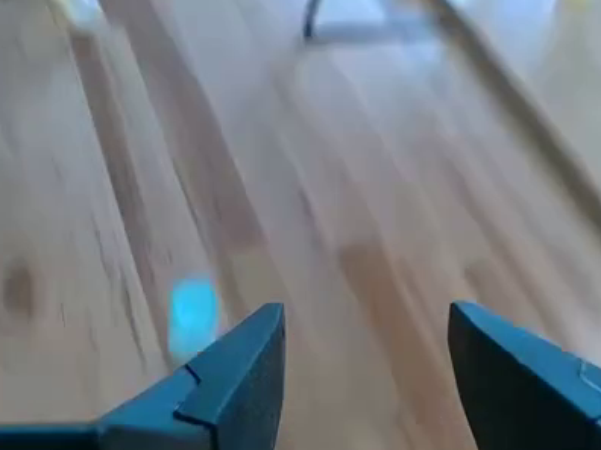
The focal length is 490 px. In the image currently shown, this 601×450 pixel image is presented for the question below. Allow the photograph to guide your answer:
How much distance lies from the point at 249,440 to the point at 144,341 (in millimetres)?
243

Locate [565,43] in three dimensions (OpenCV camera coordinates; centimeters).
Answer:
(17.1, -11.8, 31.0)

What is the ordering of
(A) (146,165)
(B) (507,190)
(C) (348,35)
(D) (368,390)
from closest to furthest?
(D) (368,390), (A) (146,165), (B) (507,190), (C) (348,35)

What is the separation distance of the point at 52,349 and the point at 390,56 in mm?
399

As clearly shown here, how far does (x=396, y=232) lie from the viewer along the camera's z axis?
0.384 m

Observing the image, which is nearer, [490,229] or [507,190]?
[490,229]

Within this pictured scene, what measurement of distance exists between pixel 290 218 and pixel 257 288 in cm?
6.3

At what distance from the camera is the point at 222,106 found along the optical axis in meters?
0.409

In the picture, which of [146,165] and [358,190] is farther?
[358,190]

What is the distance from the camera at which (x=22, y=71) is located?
0.380m

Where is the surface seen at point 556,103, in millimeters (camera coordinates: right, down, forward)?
(143, -68, 267)

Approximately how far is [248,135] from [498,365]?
13.45 inches

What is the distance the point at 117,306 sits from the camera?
0.304 m

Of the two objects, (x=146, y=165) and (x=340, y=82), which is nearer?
(x=146, y=165)

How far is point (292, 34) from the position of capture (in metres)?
0.479

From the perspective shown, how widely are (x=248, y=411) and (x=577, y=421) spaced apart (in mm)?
44

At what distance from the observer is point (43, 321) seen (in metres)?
0.290

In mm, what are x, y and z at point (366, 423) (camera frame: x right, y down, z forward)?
(41, 124, 301)

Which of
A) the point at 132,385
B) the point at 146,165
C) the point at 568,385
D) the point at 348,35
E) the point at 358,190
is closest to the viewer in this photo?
the point at 568,385

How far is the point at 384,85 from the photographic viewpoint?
472 millimetres

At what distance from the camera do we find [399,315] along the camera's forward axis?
13.63 inches

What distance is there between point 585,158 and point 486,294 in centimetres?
15.4

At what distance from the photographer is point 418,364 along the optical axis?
329 mm
